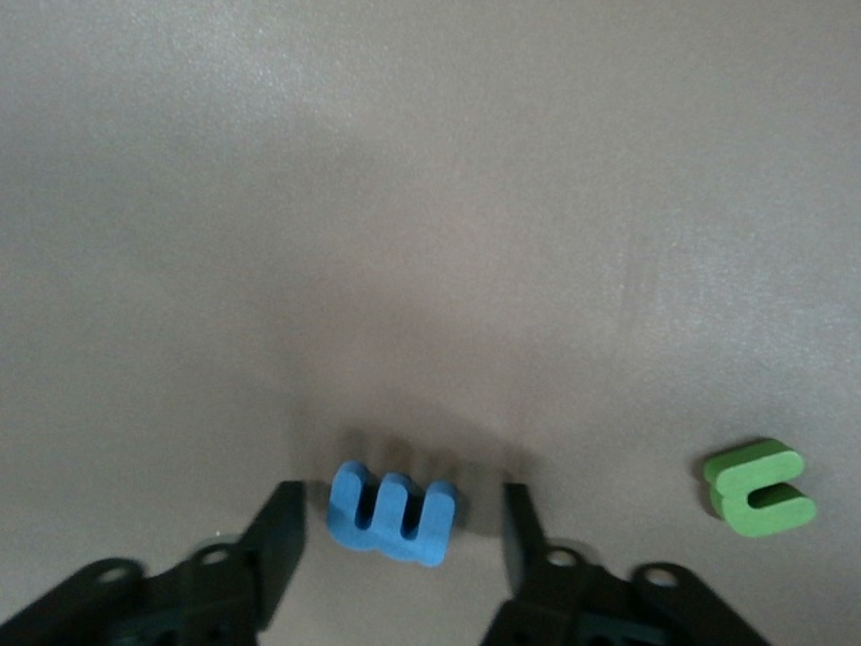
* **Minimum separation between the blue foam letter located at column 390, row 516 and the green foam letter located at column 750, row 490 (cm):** 7
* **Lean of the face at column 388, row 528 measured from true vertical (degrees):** 84
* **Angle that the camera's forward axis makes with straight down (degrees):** 9
